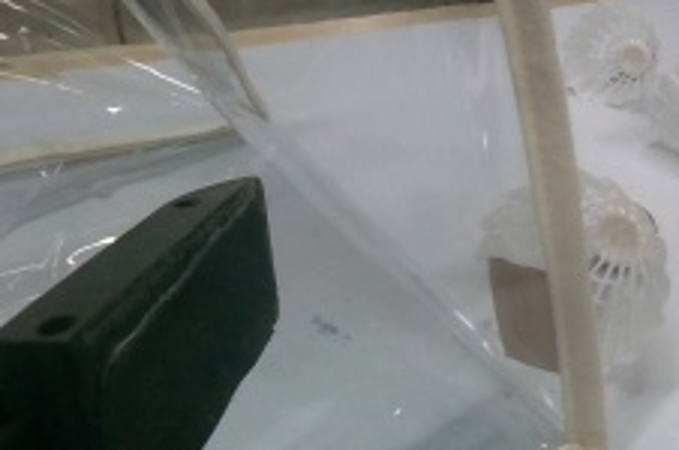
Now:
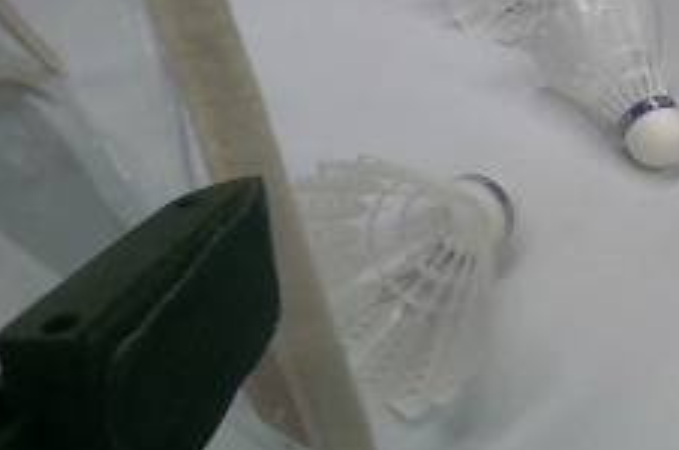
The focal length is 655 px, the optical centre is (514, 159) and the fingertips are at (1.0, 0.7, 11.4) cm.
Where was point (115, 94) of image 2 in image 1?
[316, 139]
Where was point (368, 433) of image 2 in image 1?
[598, 364]
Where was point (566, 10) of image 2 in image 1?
[678, 75]
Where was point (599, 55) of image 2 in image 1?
out of view
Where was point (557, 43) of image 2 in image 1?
[671, 102]
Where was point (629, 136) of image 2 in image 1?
out of view
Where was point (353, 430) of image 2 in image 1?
[591, 359]
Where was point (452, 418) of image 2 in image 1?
[627, 381]
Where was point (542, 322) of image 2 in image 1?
out of view
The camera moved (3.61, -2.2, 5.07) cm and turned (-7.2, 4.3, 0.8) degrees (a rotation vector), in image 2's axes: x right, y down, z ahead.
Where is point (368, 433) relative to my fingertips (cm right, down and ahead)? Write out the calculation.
Match in image 1: (598, 364)
Lens distortion: small
Corrected for the turn = (598, 364) rotated by (7.2, -4.3, -0.8) degrees = (549, 275)
Shift in x = 549 - 368 = 181 px
Pixels from centre = 549 - 514 = 35 px
Depth = (focal length * move right - pixels from centre * move ahead) / shift = (655 * 3.61 - 35 * 5.07) / 181 = (2364.55 - 177.45) / 181 = 2187.1 / 181 = 12.1 cm
Right of the camera = (x - centre x) * depth / focal length = (368 - 514) * 12.1 / 655 = -2.7 cm
Down from the camera = (y - centre y) * depth / focal length = (433 - 159) * 12.1 / 655 = 5.1 cm
Offset = (right, down, depth) - fingertips = (-2.7, 5.1, 12.1) - (1.0, 0.7, 11.4) = (-3.7, 4.4, 0.7) cm
Is that point where the fingertips would close? no
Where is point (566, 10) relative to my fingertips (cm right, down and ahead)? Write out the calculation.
Match in image 1: (678, 75)
Lens distortion: small
Corrected for the turn = (678, 75) rotated by (7.2, -4.3, -0.8) degrees = (628, -10)
Shift in x = 628 - 566 = 62 px
Pixels from centre = 628 - 514 = 114 px
Depth = (focal length * move right - pixels from centre * move ahead) / shift = (655 * 3.61 - 114 * 5.07) / 62 = (2364.55 - 577.98) / 62 = 1786.57 / 62 = 28.8 cm
Right of the camera = (x - centre x) * depth / focal length = (566 - 514) * 28.8 / 655 = 2.3 cm
Down from the camera = (y - centre y) * depth / focal length = (10 - 159) * 28.8 / 655 = -6.6 cm
Offset = (right, down, depth) - fingertips = (2.3, -6.6, 28.8) - (1.0, 0.7, 11.4) = (1.3, -7.3, 17.4) cm
Is that point where the fingertips would close? no
